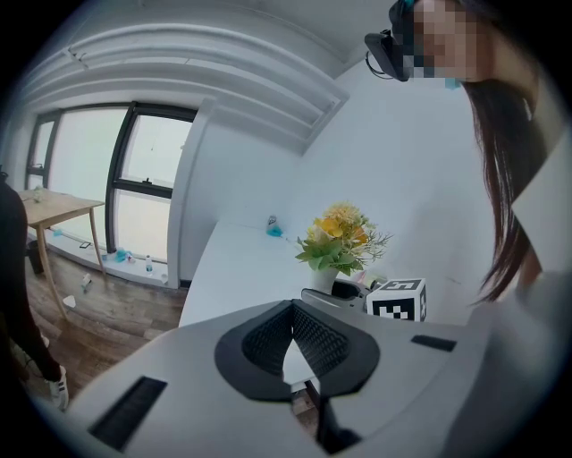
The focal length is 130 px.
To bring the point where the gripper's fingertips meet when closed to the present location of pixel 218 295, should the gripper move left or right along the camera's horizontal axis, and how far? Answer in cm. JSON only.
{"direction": "left", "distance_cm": 18.5}

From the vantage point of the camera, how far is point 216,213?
1.004 meters

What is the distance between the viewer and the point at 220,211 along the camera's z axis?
3.317ft

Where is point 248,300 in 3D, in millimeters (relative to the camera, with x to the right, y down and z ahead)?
(-102, 188, 332)

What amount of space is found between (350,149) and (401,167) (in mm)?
332

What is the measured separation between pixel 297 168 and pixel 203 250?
3.573ft

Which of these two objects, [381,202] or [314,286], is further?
[381,202]

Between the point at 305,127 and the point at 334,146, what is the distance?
1.684 ft

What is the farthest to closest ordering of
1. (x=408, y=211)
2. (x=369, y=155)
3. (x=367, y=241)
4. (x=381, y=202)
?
(x=369, y=155), (x=381, y=202), (x=408, y=211), (x=367, y=241)

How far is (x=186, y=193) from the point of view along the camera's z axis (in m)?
0.865

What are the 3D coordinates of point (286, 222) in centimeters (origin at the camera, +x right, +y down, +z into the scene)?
(-0.6, -6.9, 118.5)

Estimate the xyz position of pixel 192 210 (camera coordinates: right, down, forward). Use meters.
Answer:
(-0.735, -0.152, 0.923)

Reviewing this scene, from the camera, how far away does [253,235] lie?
3.065 feet

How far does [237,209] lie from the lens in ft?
3.479

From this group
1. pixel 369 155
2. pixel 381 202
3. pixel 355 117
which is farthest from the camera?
pixel 355 117

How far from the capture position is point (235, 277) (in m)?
0.410

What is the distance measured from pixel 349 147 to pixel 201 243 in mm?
1266

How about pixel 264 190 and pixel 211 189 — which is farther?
pixel 264 190

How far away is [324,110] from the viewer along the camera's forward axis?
869 millimetres

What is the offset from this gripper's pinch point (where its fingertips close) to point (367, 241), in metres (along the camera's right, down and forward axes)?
(0.120, -0.036, 0.086)

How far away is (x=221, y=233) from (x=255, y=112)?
993mm

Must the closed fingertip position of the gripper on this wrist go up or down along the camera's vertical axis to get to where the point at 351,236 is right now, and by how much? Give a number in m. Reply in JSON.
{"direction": "up", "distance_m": 0.043}

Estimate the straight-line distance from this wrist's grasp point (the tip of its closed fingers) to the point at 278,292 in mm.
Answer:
334

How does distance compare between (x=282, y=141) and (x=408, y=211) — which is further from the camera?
(x=282, y=141)

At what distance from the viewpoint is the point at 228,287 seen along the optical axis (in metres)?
0.351

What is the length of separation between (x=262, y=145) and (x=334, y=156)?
0.592 m

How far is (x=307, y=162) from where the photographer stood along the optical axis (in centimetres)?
104.1
